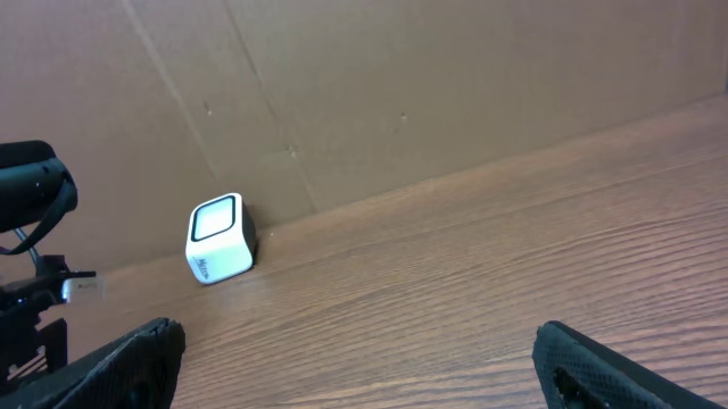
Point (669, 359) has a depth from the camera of 24 centimeters.
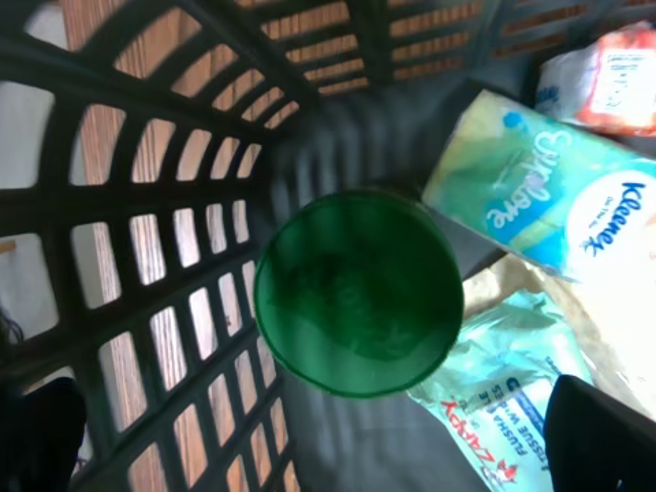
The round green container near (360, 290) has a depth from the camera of 14 centimeters.
